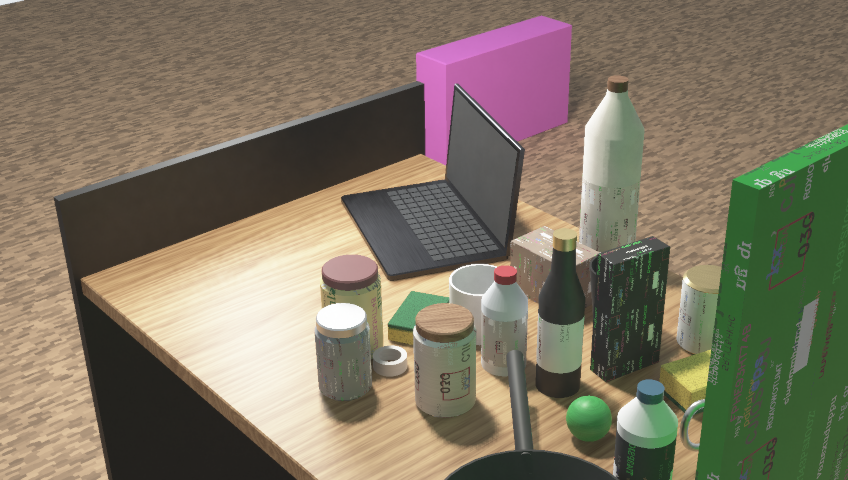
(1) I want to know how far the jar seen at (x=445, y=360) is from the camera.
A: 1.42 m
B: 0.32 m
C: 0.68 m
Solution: A
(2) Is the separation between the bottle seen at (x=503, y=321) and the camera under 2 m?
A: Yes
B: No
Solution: A
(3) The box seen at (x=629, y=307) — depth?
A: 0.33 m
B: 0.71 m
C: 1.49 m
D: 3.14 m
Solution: C
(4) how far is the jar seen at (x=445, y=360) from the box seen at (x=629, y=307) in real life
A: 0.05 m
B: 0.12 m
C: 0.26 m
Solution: C
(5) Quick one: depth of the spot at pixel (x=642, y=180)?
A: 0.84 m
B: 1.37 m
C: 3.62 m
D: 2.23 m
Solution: C
